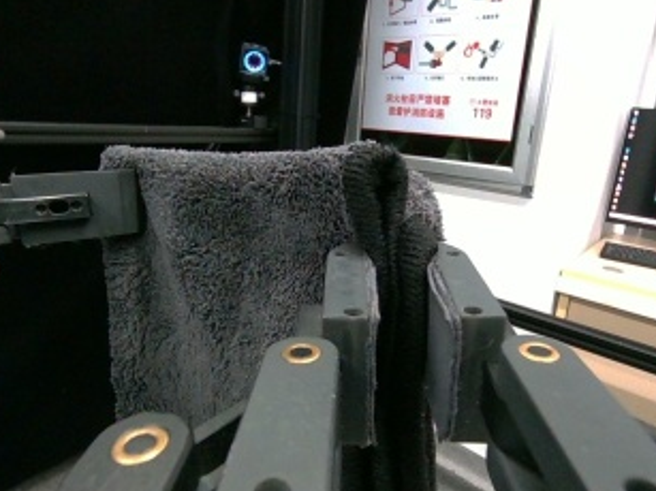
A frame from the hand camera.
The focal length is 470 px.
Q1. Distance of the towel at pixel 223,282 from the lens? (in cm) Digits only.
A1. 17.2

Q2. Distance of the surface at 26,483 from the lens? (in cm) Digits only.
A2. 133.7

Q3. Distance of the surface at 114,54 from the lens? (in cm) Digits only.
A3. 105.2

Q4. Distance of the surface at 622,250 from the lens? (in cm) Digits only.
A4. 129.2

